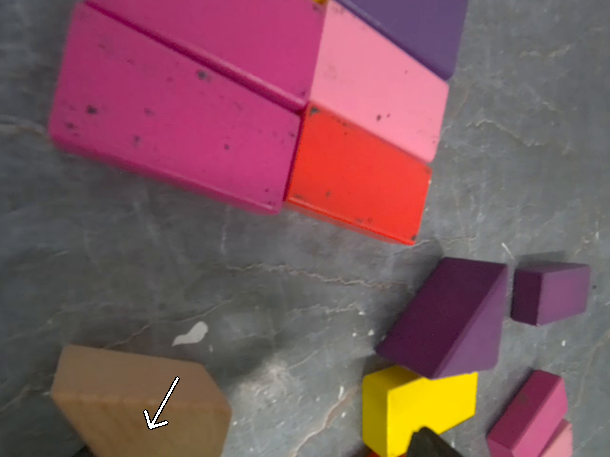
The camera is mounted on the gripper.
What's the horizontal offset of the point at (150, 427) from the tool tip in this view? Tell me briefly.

25 mm to the left, approximately.

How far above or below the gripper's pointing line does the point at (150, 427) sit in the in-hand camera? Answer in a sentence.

Moving 25 mm up aligns it.

